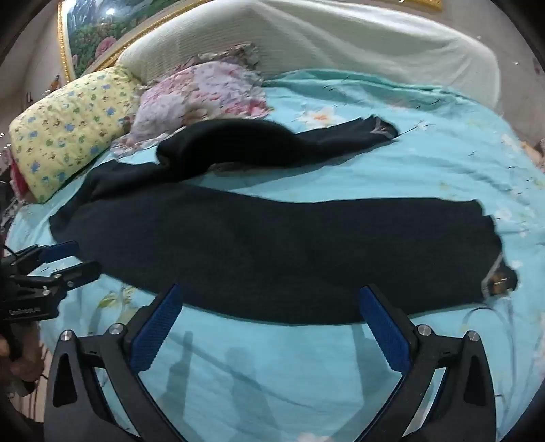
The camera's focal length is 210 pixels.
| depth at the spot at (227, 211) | 21.7 cm |
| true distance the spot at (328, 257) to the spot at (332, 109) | 38.5 cm |
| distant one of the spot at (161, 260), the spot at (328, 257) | The spot at (161, 260) |
